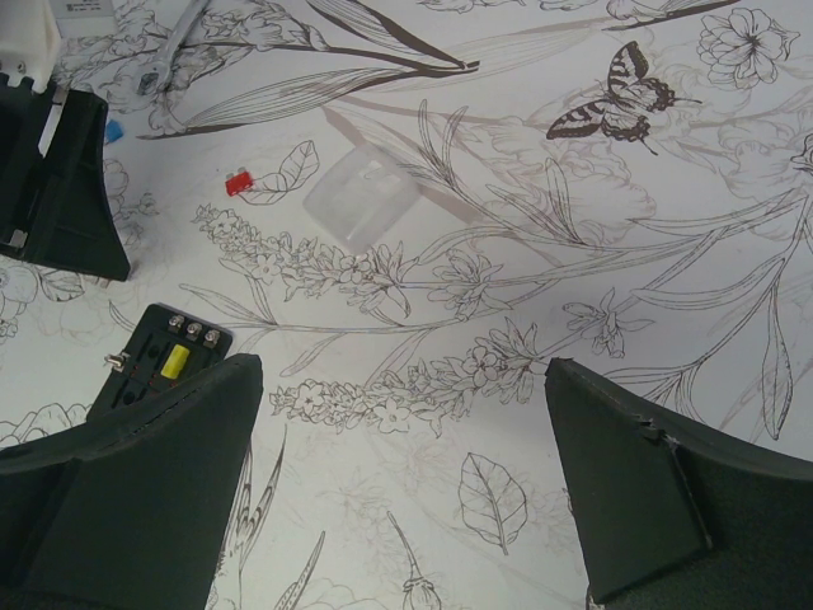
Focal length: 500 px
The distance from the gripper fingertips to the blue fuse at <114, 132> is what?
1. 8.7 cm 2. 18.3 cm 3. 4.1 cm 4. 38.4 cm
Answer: 4. 38.4 cm
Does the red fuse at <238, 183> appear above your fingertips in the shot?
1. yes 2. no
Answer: 1. yes
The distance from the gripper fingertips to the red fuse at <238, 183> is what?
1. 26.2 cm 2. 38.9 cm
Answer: 1. 26.2 cm
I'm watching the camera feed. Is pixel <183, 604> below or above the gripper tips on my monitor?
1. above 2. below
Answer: 2. below
